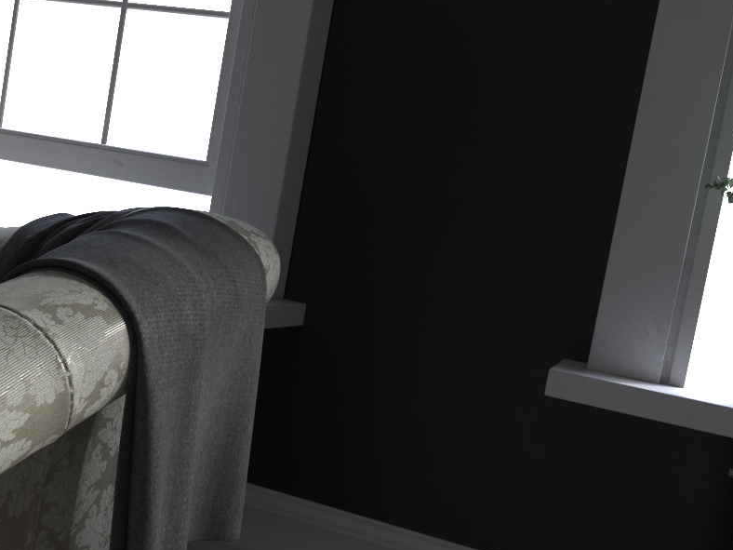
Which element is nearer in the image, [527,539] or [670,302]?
[670,302]

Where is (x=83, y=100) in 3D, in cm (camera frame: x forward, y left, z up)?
(276, 93, 57)

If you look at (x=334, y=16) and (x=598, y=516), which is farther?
(x=334, y=16)

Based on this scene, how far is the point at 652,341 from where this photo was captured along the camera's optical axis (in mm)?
2024

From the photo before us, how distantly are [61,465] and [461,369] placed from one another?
4.11 feet

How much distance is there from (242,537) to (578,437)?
108 centimetres

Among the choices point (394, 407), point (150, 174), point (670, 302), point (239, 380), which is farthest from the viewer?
point (150, 174)

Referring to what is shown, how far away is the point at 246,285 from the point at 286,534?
52.1 inches

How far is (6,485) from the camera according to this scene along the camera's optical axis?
122cm

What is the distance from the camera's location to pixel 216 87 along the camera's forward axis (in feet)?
8.49

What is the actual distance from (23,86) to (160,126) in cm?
56

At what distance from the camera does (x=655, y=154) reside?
6.67 ft

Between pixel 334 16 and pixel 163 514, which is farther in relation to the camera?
pixel 334 16

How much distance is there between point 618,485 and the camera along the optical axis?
2.18 metres

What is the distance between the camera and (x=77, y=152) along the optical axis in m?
2.73

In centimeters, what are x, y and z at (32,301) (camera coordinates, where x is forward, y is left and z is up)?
(107, 43, -3)

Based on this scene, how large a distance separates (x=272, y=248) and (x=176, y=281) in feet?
1.37

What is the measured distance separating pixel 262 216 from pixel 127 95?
0.68 m

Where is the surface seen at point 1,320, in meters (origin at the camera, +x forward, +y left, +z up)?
(1.01, 0.44, -0.06)

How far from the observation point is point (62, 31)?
2.79 metres

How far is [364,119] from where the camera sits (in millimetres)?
2448

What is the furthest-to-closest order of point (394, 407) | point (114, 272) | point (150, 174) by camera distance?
point (150, 174) > point (394, 407) > point (114, 272)

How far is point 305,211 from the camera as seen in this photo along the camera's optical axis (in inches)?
98.7
